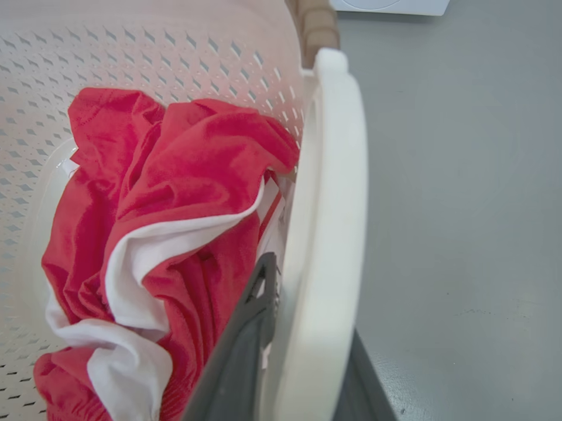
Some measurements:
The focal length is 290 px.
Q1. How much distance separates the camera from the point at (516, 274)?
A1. 17.5cm.

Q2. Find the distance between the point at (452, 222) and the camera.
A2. 18.8cm.

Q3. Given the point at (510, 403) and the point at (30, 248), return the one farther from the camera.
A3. The point at (30, 248).

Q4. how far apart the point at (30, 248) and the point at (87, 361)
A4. 16.8cm.

